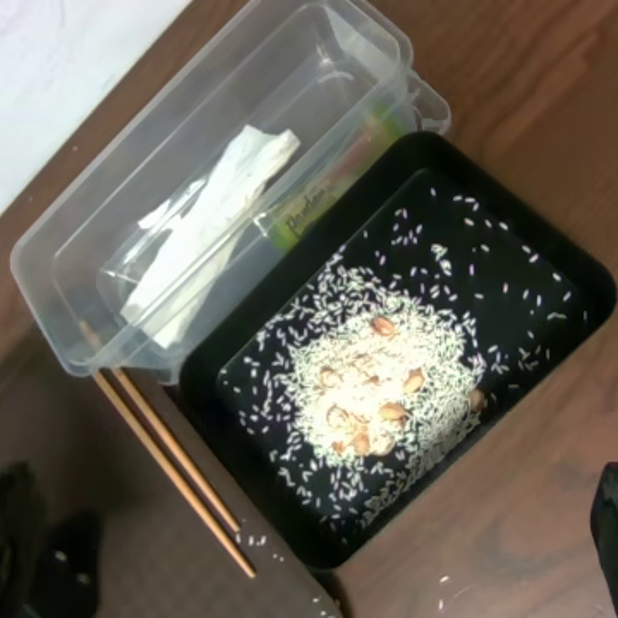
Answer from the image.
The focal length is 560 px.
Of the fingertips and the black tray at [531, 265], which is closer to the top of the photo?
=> The black tray at [531, 265]
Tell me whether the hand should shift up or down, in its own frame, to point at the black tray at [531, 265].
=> Down
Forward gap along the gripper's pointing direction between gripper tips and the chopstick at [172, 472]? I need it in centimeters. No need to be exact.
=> 28 cm
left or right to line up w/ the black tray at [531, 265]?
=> Right
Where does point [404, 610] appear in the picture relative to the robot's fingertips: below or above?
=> Below
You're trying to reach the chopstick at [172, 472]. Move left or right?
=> Left
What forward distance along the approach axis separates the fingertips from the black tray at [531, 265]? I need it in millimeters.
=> 293 mm
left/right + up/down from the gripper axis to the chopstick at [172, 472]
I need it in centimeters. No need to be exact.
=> Left 11 cm and down 24 cm
